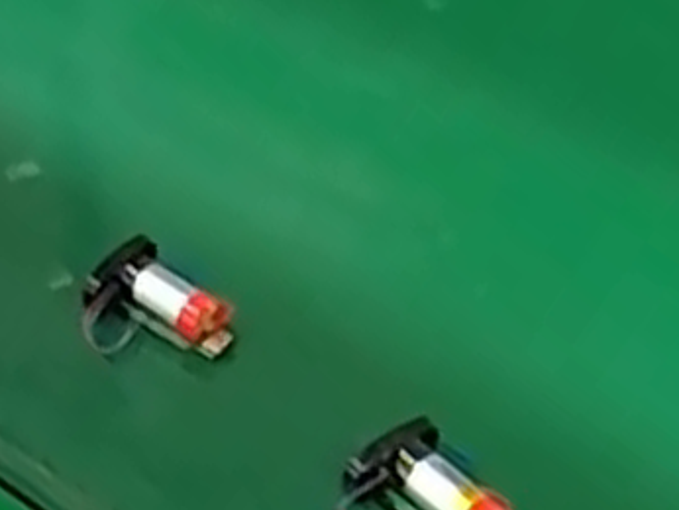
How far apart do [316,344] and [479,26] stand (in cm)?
18.7

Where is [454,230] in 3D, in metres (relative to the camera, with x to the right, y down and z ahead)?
(0.039, -0.008, 0.537)

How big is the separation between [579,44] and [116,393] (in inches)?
9.60

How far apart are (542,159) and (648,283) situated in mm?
69

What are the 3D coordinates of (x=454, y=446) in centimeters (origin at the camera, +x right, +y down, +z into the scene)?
(3.5, 5.8, 47.2)

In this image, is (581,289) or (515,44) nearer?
(581,289)

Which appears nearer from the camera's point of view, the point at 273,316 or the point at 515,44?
the point at 273,316

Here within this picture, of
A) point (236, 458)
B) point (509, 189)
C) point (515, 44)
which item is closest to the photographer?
point (236, 458)

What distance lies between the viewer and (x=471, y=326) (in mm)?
506

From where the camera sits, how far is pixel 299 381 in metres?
0.50

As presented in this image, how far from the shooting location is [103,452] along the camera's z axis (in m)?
0.48

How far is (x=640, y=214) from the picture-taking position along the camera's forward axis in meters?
0.55

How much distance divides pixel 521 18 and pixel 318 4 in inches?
10.82

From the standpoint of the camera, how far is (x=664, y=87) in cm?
60.7

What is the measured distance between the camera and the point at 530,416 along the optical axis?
0.48 m

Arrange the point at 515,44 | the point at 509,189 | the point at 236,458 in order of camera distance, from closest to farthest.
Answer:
the point at 236,458
the point at 509,189
the point at 515,44

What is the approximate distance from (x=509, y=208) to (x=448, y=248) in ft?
0.09

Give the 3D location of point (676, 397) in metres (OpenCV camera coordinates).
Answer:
(0.102, 0.044, 0.483)

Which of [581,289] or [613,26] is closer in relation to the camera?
[581,289]

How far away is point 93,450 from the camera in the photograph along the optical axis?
0.48 metres

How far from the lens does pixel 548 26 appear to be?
0.63 meters

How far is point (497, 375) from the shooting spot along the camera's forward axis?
0.49 m

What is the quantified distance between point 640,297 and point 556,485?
0.08 meters
